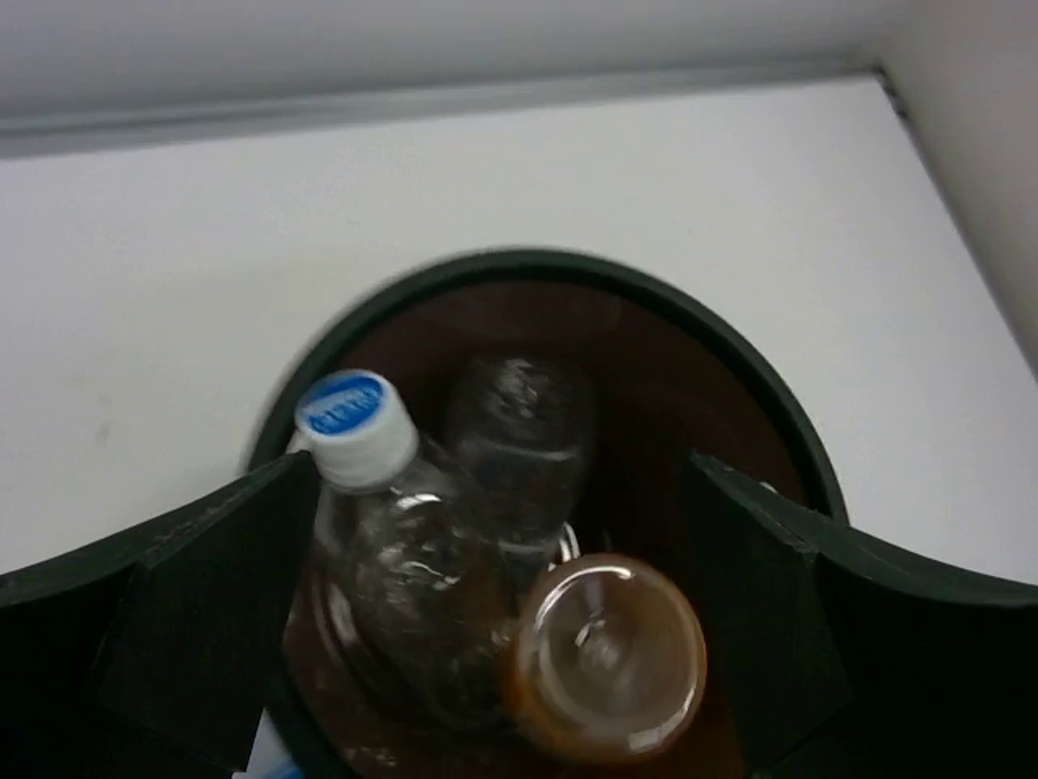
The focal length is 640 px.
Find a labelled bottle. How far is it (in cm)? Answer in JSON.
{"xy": [419, 601], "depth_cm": 20.9}
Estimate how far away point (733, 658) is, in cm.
11.6
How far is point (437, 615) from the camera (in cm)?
21.4
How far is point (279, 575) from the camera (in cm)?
12.9
